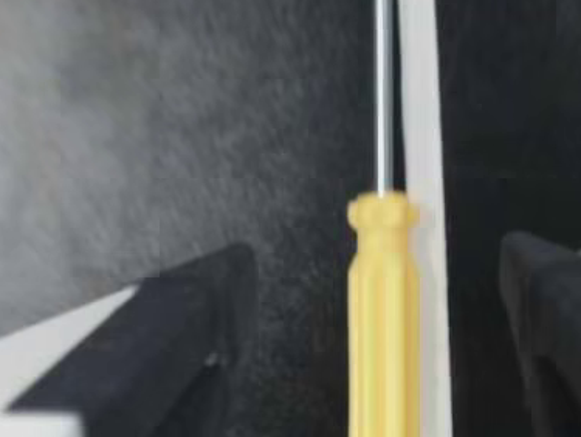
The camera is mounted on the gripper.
Depth to the smooth yellow-handled screwdriver seen at (380, 347), please. Measure in centimeters.
I'd say 24.1cm.
Please compute the straight-line distance between pixel (245, 61) and the white strip seen at (419, 68). Measure in centimeters.
Around 4.5cm, point to point.
dist pixel (58, 275) to pixel (446, 141)? Measure in centimeters.
That's roughly 10.7cm.
How far back from the lens is pixel (245, 61)? Measure in centimeters.
The camera is 25.9cm from pixel (245, 61).
If you stretched a string from pixel (158, 33) straight to the smooth yellow-handled screwdriver seen at (380, 347), how long would it be? Measure in centimeters.
I'd say 10.0cm.
